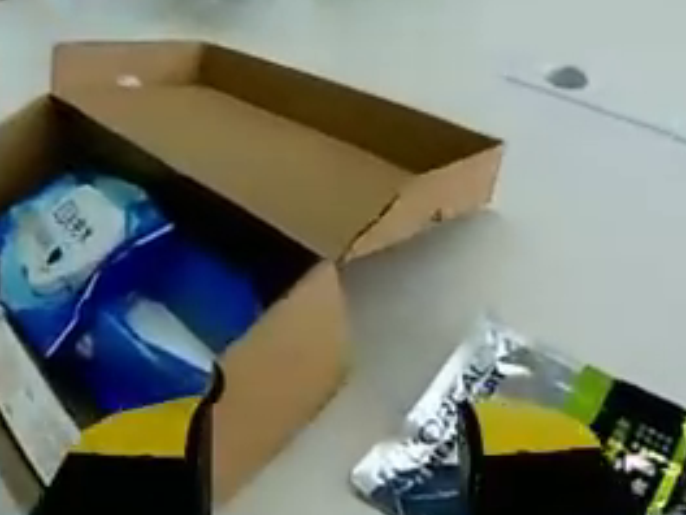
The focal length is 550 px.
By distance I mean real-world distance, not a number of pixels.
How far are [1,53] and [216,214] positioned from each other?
721mm

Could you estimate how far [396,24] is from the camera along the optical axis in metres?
0.552

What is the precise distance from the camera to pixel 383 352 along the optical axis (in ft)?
0.947

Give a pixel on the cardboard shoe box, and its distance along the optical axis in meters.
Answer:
(279, 357), 0.215 meters

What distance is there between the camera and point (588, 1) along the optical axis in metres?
0.548

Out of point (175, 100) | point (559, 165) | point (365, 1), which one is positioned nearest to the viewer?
point (559, 165)

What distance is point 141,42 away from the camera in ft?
1.343

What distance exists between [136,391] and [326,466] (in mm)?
94

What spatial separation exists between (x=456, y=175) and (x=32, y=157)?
313mm

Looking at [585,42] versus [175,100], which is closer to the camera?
[175,100]

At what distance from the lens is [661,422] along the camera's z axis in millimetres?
230

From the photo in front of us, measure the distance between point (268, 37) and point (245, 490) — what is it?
0.483 meters

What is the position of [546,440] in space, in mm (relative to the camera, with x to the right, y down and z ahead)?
(34, 32, 86)

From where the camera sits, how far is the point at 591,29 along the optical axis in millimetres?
500

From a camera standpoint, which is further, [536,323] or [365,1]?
[365,1]

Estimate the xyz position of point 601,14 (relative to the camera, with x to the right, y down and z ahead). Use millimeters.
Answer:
(295, -262, 522)

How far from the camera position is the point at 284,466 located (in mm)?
251

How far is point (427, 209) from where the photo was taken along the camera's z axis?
25.4 cm
